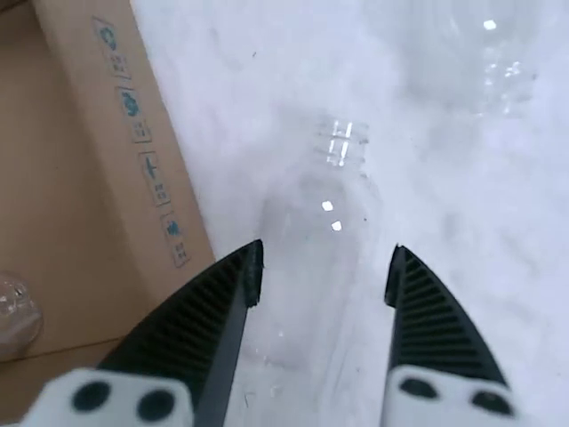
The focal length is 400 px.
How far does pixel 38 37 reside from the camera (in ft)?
0.58

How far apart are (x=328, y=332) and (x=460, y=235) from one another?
6.9 centimetres

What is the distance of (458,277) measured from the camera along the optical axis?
6.39 inches

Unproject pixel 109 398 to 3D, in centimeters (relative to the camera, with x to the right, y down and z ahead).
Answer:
(-3.2, 3.3, 7.1)

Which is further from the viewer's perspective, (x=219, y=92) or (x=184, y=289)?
(x=219, y=92)

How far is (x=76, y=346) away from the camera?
197 millimetres

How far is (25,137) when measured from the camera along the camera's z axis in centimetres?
18.3

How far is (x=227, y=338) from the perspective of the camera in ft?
0.33

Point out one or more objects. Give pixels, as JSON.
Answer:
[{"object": "uncapped clear bottle", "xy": [325, 205]}, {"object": "box wall", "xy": [134, 134]}]

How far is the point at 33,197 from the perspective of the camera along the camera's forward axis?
0.614ft

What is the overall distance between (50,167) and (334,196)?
0.13 meters

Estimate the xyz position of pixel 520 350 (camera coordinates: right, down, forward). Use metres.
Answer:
(0.093, 0.055, 0.163)

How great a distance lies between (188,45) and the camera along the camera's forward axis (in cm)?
16.7

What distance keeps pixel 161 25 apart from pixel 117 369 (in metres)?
0.14

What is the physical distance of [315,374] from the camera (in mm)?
179

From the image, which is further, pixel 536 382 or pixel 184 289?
pixel 536 382

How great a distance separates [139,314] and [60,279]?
0.04 meters
